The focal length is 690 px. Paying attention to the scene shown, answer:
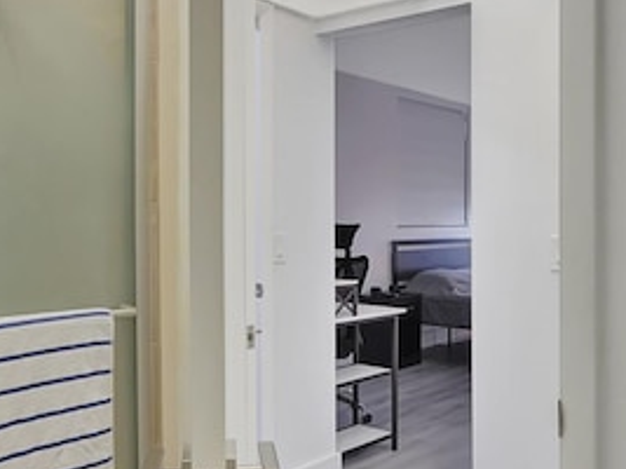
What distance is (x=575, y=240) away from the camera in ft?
3.25

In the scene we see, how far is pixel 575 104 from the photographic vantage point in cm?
99

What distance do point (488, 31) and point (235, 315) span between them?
1.64m

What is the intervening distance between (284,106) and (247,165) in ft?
4.75

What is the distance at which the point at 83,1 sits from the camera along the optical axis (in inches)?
65.7

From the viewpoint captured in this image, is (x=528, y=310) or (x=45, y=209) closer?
(x=45, y=209)

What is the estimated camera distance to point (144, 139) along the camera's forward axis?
1.76 m

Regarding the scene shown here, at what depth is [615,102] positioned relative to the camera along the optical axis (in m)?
0.97

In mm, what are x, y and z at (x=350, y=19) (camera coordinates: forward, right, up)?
(3104, 184, 965)

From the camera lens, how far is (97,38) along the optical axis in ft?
5.55

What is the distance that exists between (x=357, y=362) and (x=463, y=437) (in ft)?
2.61

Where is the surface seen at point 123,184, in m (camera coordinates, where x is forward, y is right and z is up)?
(1.74, -0.44, 0.12)

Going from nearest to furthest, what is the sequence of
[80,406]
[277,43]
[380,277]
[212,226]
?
[212,226] → [80,406] → [277,43] → [380,277]

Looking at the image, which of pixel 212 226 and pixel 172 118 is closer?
pixel 212 226

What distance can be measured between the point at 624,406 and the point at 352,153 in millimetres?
4433

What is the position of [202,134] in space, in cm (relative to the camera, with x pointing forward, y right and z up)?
(83, -12, 12)

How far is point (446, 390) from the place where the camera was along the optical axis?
4.90 metres

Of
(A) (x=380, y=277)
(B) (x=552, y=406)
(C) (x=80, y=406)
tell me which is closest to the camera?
(C) (x=80, y=406)

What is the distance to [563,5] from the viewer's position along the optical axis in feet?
3.30

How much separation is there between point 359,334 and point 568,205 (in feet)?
11.5

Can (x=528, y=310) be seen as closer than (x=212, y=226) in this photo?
No

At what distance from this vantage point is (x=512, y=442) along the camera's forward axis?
2601 millimetres

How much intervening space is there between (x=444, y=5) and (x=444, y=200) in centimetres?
388
